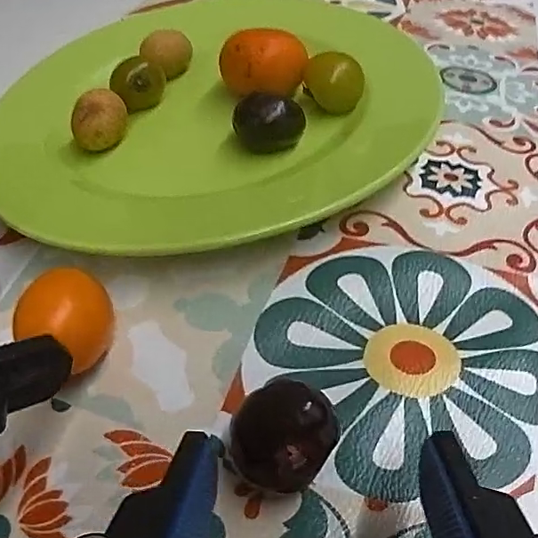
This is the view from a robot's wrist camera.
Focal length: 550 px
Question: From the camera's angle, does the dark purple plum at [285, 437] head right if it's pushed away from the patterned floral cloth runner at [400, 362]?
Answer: No.

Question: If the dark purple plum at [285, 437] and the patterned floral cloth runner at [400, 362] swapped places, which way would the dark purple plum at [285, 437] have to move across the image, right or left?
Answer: Right.

